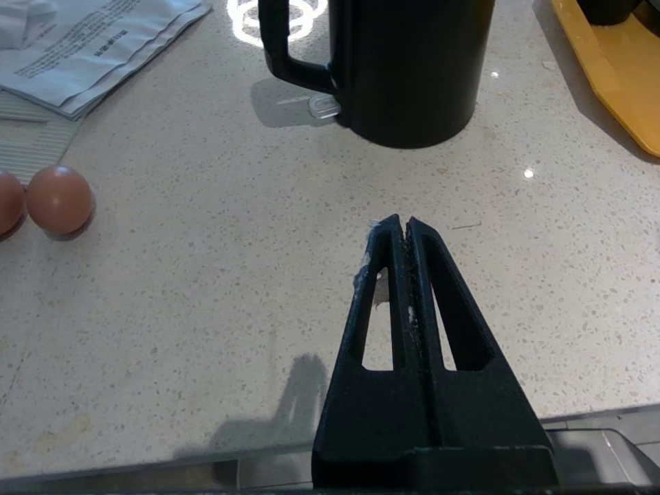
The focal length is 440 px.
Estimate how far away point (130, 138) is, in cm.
41.0
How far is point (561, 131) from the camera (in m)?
0.413
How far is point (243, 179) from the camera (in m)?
0.385
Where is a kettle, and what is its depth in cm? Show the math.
Location: (402, 69)
Edges: (272, 74), (480, 74)
Size in the image = 480 − 272 = 208 px
Physical size ≈ 17.1 cm
Depth = focal length × physical size / size in the image = 440 × 17.1 / 208 = 36.2 cm
